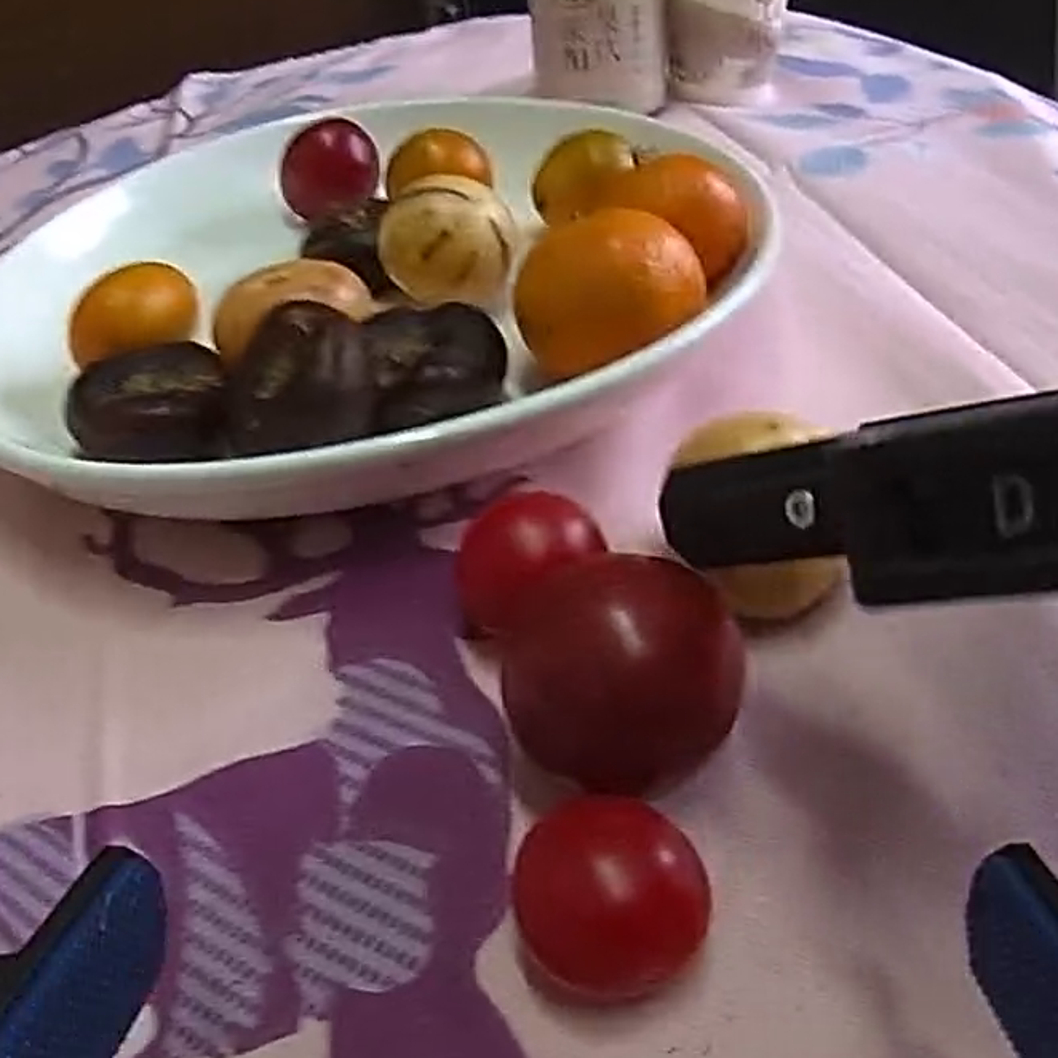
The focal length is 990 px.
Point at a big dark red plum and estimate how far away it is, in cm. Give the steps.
Position in the image: (625, 672)
Edge pixels: (499, 674), (745, 674)
Size in pixels = 745 - 499 = 246 px
Real size ≈ 4.0 cm
Distance = focal length * real size / size in pixels = 990 * 4.0 / 246 = 16.1 cm
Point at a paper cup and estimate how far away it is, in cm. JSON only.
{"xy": [726, 10], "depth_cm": 40.6}
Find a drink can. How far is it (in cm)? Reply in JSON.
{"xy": [595, 18], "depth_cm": 39.6}
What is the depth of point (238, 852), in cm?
16.4
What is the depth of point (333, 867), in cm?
16.2
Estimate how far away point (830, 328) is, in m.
0.28
